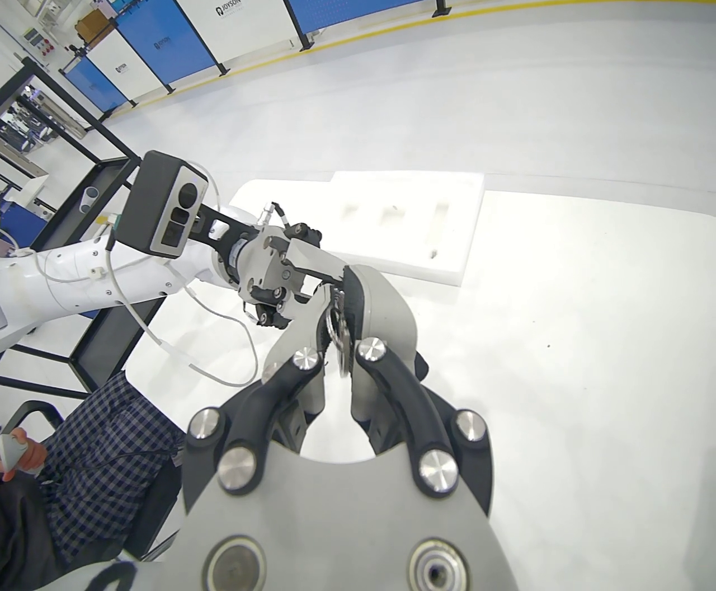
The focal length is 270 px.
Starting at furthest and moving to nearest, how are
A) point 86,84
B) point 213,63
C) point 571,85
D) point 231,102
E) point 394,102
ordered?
point 86,84
point 213,63
point 231,102
point 394,102
point 571,85

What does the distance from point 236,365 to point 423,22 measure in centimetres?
303.1

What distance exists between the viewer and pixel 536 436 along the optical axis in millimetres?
301

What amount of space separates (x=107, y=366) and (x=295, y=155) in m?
1.570

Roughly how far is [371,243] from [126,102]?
6014 mm

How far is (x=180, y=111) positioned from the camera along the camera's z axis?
322.3 centimetres

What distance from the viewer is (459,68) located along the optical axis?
64.81 inches

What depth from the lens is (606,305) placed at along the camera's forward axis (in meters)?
0.335

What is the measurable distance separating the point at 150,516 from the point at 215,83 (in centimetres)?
426.7

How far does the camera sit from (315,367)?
80mm

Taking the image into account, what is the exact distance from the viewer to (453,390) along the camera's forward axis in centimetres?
35.7

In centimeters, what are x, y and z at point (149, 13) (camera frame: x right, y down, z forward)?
(-234.2, -321.5, 279.4)

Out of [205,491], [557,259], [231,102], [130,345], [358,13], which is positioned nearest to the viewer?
[205,491]

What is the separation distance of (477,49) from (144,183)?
2.381 meters

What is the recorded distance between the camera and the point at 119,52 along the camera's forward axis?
3.321 m

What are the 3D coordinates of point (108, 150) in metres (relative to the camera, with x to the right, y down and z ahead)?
(-3.081, -1.731, 3.229)

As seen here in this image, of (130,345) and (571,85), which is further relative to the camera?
(571,85)

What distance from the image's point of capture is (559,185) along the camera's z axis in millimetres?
1062

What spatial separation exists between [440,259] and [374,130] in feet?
5.064

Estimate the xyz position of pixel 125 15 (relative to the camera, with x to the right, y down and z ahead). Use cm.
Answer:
(-272.4, -330.7, 284.2)

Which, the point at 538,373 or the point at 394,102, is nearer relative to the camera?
the point at 538,373

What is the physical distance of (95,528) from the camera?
490 millimetres

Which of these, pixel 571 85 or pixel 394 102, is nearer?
pixel 571 85
